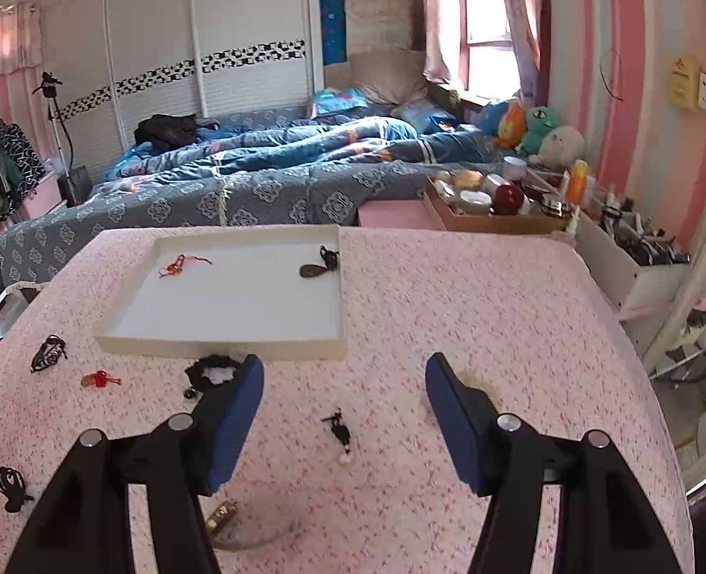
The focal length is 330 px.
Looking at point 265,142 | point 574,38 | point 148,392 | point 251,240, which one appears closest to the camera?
point 148,392

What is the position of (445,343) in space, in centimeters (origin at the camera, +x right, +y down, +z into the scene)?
(10.7, 6.6, 36.5)

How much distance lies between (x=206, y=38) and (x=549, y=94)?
2588 mm

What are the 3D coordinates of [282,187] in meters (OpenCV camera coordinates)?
(-0.190, -0.268, 0.842)

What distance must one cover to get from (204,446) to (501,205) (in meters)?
0.69

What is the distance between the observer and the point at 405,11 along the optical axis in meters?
1.93

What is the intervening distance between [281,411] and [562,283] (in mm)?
436

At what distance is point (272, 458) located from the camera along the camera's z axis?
0.855 ft

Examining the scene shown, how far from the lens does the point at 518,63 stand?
986 millimetres

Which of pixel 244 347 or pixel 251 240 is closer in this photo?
pixel 244 347

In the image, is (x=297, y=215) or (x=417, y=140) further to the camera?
(x=417, y=140)

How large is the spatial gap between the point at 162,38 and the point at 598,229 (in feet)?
10.71

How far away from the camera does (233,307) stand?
41.5 cm

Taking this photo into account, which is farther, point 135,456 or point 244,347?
point 244,347

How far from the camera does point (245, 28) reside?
76.07 inches

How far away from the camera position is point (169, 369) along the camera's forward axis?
33.2cm

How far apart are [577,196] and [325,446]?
0.78 meters

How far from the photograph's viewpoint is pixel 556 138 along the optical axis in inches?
33.28

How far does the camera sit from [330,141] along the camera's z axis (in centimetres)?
136.6

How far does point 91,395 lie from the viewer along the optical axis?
288 millimetres

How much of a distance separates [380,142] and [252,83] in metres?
1.64

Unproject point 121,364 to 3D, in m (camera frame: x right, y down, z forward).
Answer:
(-0.290, 0.101, 0.330)

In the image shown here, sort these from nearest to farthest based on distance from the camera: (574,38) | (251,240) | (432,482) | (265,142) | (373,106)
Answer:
(432,482) < (251,240) < (574,38) < (265,142) < (373,106)
